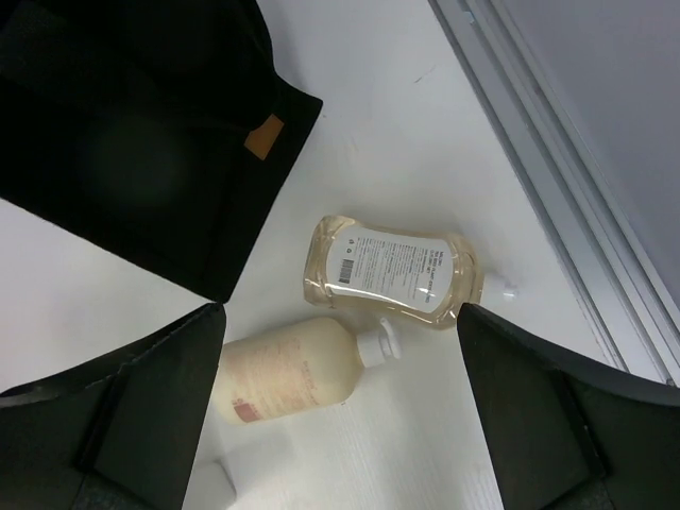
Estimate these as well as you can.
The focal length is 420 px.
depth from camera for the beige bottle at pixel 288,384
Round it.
About 34 cm.
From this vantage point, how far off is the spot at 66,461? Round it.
About 7 cm.
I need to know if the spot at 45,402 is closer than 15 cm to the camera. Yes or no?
Yes.
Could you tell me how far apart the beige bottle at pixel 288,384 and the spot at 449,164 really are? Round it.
About 27 cm.
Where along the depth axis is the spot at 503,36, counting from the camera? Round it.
About 46 cm.
